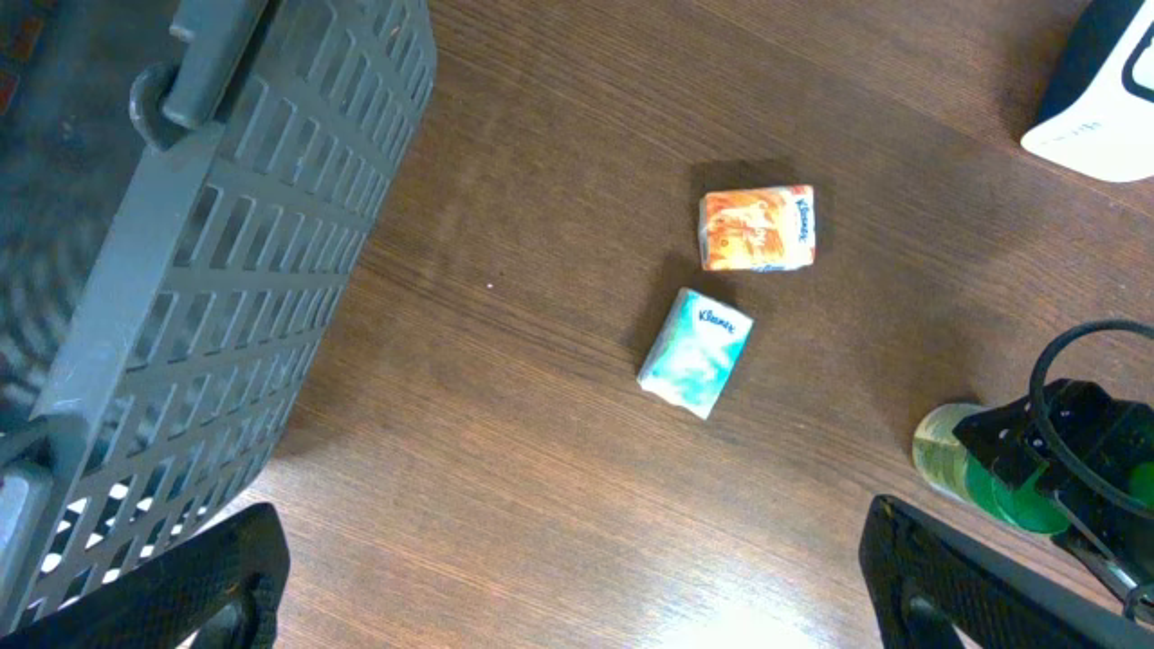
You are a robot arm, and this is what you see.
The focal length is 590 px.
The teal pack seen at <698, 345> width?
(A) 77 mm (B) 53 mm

B

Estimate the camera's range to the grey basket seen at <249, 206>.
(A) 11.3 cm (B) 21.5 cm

B

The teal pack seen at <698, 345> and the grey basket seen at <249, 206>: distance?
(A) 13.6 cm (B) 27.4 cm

B

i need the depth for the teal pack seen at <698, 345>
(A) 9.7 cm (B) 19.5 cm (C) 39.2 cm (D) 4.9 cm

C

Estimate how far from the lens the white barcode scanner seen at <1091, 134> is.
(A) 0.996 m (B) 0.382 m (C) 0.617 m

B

